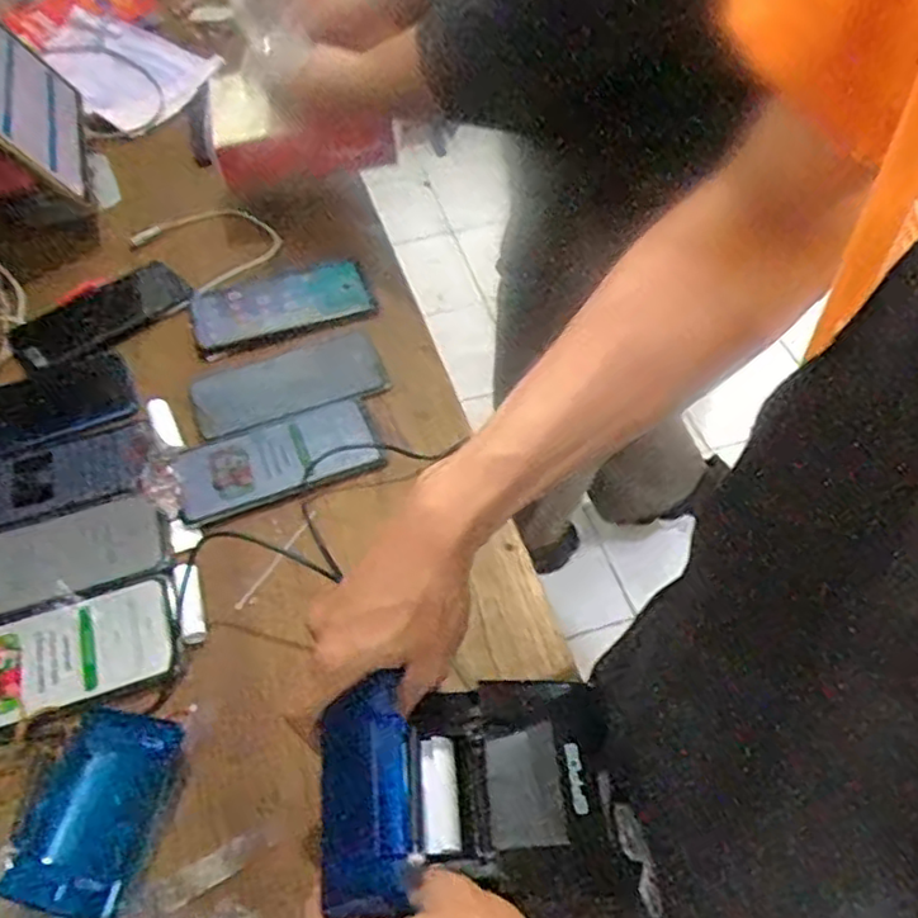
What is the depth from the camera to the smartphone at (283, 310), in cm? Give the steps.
Opposite edges: (191, 329), (367, 285)
Real size across the view ≈ 17.5 cm
Size in the image = sqrt((367 - 191)^2 + (329 - 285)^2) = 181 px
Focal length ≈ 770 px
Distance from the camera = focal length * real size / size in the image = 770 * 17.5 / 181 = 74.4 cm
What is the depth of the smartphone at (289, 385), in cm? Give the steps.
Opposite edges: (193, 411), (379, 357)
Real size across the view ≈ 17.1 cm
Size in the image = sqrt((379 - 193)^2 + (411 - 357)^2) = 194 px
Distance from the camera = focal length * real size / size in the image = 770 * 17.1 / 194 = 67.9 cm
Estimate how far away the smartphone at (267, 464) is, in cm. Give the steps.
Opposite edges: (180, 493), (373, 428)
Real size across the view ≈ 16.4 cm
Size in the image = sqrt((373 - 180)^2 + (493 - 428)^2) = 204 px
Distance from the camera = focal length * real size / size in the image = 770 * 16.4 / 204 = 61.9 cm
